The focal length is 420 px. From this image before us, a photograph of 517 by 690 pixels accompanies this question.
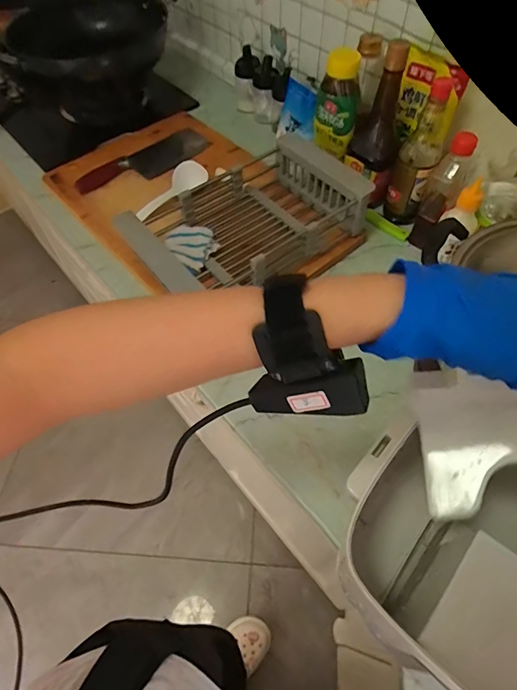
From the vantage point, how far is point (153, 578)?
1.224 metres

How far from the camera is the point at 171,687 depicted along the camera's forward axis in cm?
33.9

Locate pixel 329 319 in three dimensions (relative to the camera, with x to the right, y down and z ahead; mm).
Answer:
(35, -13, 209)

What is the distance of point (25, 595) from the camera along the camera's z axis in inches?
46.88

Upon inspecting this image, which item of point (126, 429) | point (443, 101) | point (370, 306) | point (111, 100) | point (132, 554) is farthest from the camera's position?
point (126, 429)

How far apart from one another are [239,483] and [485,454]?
2.876ft

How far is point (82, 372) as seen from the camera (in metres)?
0.225

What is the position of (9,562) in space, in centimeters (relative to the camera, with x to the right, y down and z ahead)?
(-72.9, 63.6, 122.1)

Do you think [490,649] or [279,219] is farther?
[279,219]

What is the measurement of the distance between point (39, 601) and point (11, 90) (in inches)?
53.77

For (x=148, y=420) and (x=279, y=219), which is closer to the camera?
(x=279, y=219)

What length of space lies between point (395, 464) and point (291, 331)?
37.3 cm

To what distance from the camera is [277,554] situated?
1.231m

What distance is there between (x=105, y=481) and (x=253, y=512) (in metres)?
0.502

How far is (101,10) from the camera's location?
84.0 cm

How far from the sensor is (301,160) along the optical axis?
73.6 cm

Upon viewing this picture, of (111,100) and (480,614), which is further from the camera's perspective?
(111,100)

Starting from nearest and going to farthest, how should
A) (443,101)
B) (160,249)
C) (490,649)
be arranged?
(490,649) → (443,101) → (160,249)

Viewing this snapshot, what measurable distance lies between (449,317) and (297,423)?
1.341 ft

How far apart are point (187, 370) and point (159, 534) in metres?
1.216

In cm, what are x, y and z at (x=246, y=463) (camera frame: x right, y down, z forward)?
(-3.4, 32.4, 114.2)

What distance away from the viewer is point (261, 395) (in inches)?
10.41

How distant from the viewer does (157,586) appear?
121.0 centimetres
